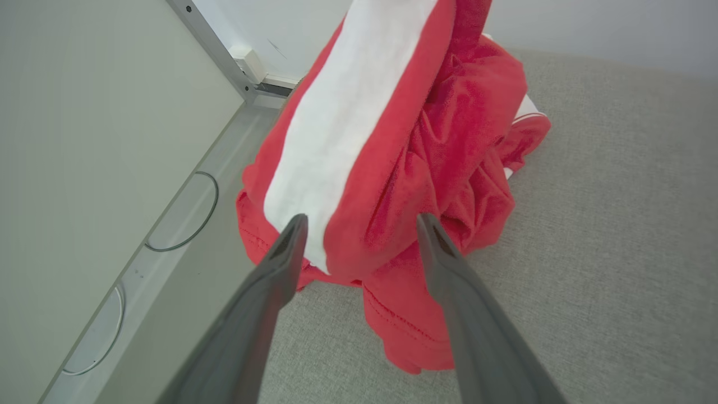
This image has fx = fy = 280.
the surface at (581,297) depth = 16.6 cm
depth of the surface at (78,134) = 50.8 cm
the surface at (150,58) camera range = 58.4 cm
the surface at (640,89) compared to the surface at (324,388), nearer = the surface at (324,388)
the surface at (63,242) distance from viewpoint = 52.9 cm
